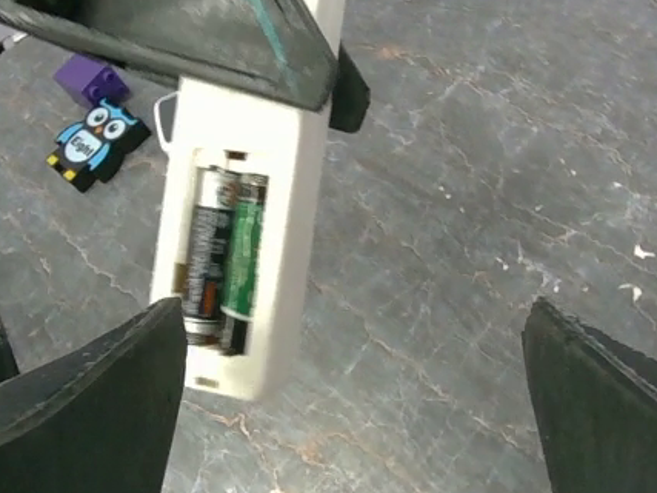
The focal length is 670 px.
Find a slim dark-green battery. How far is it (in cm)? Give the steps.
Pixel: (248, 210)
Opposite edges: (232, 353), (252, 174)
Apparent size = sqrt((252 - 232)^2 + (353 - 174)^2) = 180 px
True size ≈ 4.4 cm
Depth = focal length * true size / apparent size = 670 * 4.4 / 180 = 16.4 cm
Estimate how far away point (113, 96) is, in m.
0.524
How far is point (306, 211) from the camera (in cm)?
16.9
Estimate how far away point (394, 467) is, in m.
0.349
